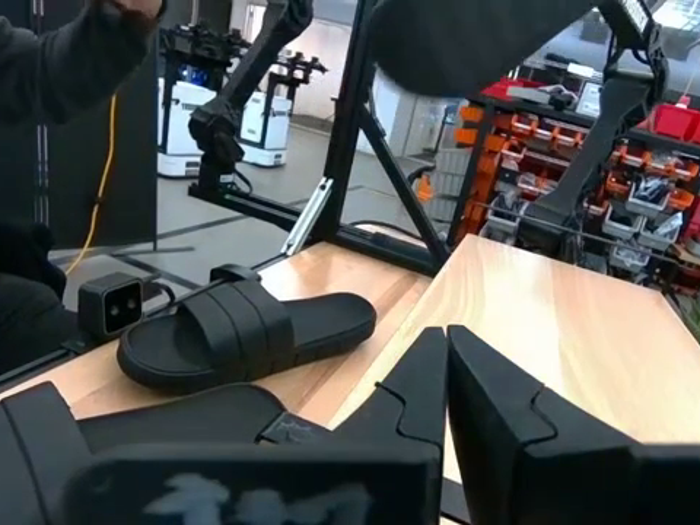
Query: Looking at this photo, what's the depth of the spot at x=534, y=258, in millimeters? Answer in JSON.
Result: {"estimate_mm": 437}
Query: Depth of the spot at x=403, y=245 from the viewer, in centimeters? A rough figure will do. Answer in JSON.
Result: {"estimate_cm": 81}
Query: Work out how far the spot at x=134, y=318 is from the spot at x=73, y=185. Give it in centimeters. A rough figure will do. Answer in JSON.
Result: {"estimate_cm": 219}
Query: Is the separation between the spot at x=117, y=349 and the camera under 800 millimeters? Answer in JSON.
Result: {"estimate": true}
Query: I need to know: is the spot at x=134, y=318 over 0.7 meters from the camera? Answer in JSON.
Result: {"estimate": false}
